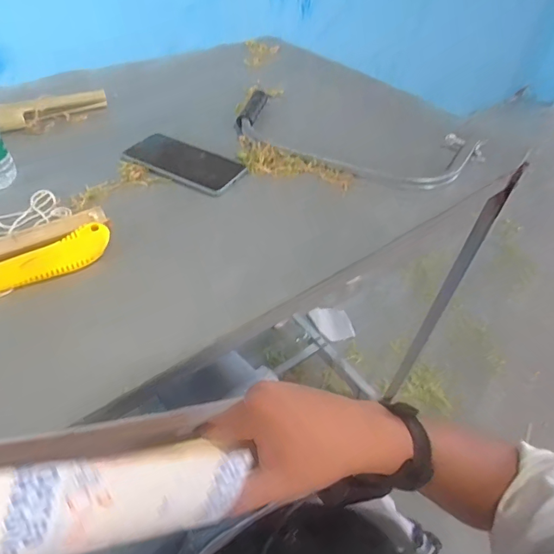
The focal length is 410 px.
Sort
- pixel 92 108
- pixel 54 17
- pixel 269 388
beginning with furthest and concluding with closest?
pixel 54 17, pixel 92 108, pixel 269 388

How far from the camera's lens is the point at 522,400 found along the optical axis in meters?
1.39

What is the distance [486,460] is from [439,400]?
0.98m

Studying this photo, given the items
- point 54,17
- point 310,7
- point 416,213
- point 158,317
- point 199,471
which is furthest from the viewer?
point 310,7

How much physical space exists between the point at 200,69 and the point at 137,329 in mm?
552

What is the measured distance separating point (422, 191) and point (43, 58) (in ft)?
3.65

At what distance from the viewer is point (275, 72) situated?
32.03 inches

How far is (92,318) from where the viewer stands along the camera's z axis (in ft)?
1.39

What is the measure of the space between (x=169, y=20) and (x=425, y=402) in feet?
4.64

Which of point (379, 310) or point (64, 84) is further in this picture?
point (379, 310)

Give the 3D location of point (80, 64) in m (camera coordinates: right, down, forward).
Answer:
(-0.578, -0.626, 1.215)

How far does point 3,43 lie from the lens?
1.04 metres

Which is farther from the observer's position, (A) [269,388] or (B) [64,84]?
(B) [64,84]

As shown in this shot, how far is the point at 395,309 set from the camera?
1.48m

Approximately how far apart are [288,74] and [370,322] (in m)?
0.94

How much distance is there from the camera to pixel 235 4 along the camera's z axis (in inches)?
53.04

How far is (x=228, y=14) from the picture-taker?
1361 mm

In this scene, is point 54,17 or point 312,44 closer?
point 54,17

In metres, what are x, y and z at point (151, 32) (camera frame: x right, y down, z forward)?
(-0.395, -0.767, 1.295)

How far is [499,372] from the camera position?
1.38 metres

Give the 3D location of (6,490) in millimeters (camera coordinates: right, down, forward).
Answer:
(-119, 94, 181)

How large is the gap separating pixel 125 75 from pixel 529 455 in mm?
790

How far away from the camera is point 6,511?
0.18 m
